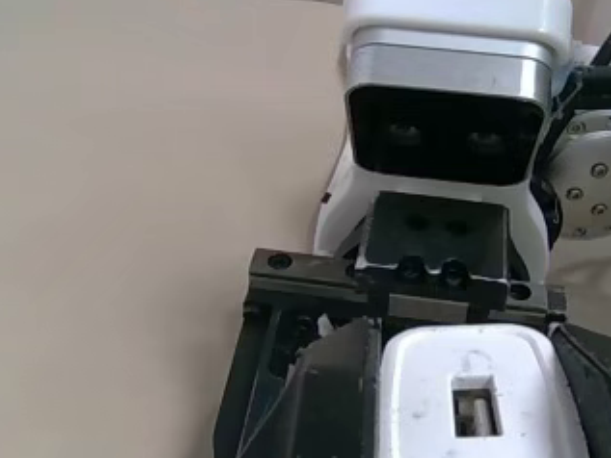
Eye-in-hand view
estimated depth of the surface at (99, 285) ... 27 centimeters
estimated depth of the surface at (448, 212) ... 19 centimeters
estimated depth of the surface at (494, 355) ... 9 centimeters
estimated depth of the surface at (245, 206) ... 33 centimeters
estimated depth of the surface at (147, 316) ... 26 centimeters
